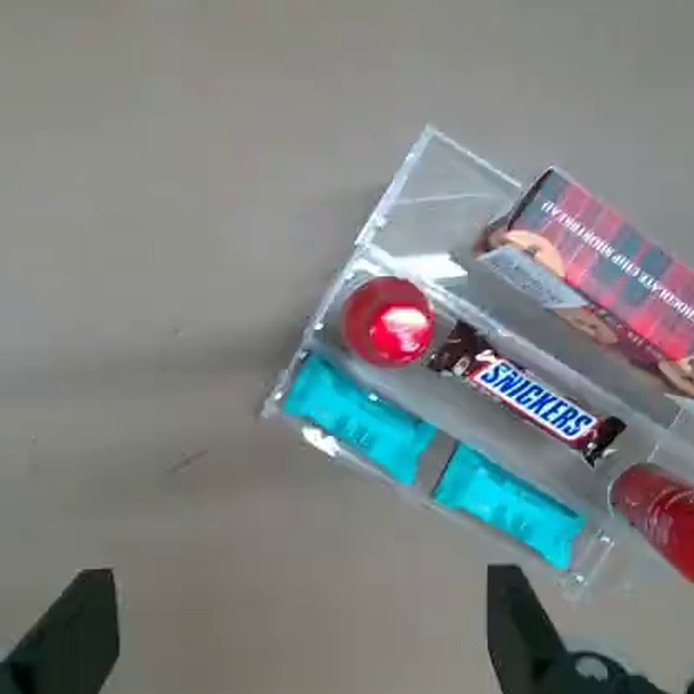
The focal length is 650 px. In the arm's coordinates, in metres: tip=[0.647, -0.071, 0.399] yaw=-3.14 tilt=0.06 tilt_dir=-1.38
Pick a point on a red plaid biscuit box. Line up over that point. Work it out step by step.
Red plaid biscuit box: pixel (678, 328)
Going straight down, the gripper lands at: (339, 390)
Error right in the picture ≈ 0.166 m
Error up in the picture ≈ 0.054 m
Picture right, in the arm's axes = (cos(yaw), sin(yaw)) = (cos(-3.14), sin(-3.14)) = (-1.000, -0.002)
Picture up, in the arm's axes = (-sin(yaw), cos(yaw)) = (0.002, -1.000)
Move = error right · picture right + error up · picture up = 0.166 · (-1.000, -0.002) + 0.054 · (0.002, -1.000) = (-0.166, -0.054) m
Target = tip + move = (0.647, -0.071) + (-0.166, -0.054) = (0.481, -0.125) m
Length of the move = √((-0.166)² + (-0.054)²) = 0.175 m
Lined up already (within 0.02 m)? 0.175 ≥ 0.02, so no
